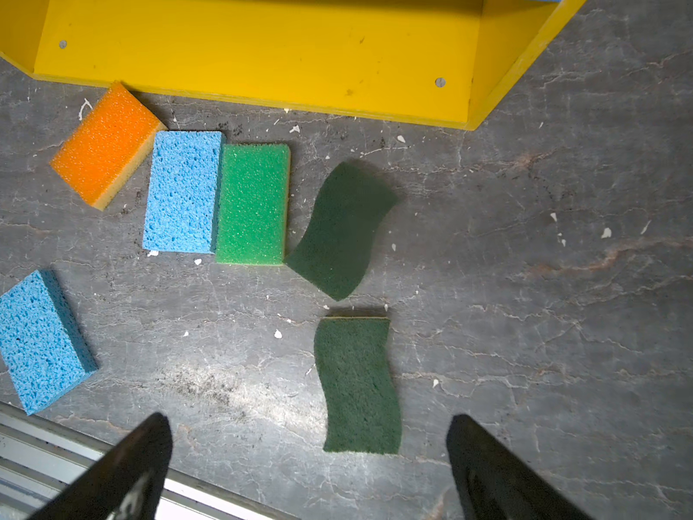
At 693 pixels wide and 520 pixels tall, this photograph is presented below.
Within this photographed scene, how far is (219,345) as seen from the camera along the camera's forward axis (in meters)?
0.29

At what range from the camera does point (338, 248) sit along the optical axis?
0.28 meters

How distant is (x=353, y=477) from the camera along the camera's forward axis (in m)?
0.28

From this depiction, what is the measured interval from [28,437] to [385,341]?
0.40 m

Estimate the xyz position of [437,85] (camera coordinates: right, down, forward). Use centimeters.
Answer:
(8.7, -16.3, 30.3)

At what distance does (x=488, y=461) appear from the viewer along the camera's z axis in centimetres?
7.8

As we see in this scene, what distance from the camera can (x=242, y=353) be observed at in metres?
0.29

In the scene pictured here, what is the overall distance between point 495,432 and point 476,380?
1.79 inches

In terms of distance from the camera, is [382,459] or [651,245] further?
[651,245]

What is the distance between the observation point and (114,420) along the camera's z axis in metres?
0.28

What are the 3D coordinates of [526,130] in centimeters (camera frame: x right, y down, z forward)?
(17.4, -12.0, 31.2)

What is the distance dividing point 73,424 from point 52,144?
29.7 cm

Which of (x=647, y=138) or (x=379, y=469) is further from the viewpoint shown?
(x=647, y=138)

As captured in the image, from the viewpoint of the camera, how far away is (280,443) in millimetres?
281

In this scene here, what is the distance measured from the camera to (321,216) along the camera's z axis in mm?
276
